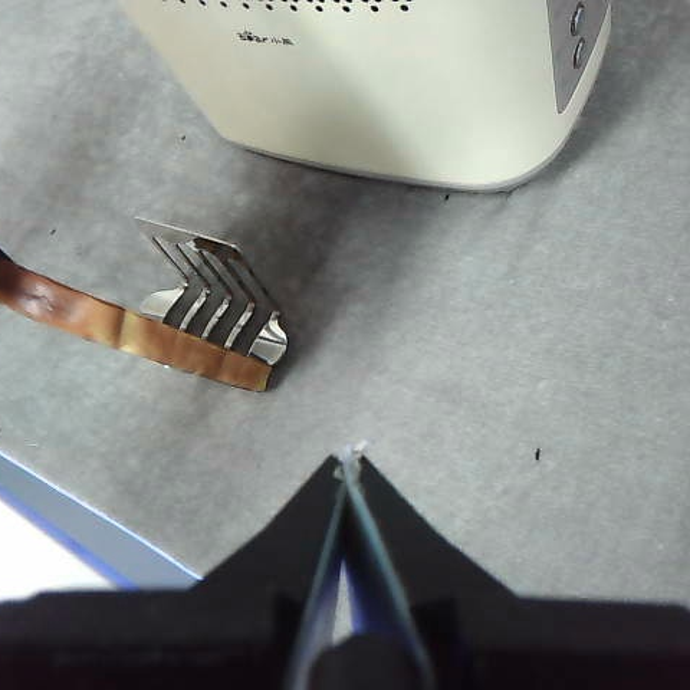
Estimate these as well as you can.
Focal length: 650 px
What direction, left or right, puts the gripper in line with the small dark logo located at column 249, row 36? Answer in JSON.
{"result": "left"}
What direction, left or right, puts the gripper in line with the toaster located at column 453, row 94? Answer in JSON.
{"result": "right"}
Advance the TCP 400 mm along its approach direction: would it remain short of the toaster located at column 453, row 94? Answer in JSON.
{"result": false}
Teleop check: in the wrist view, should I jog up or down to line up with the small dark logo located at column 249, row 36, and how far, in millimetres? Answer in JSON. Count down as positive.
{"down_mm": -97}
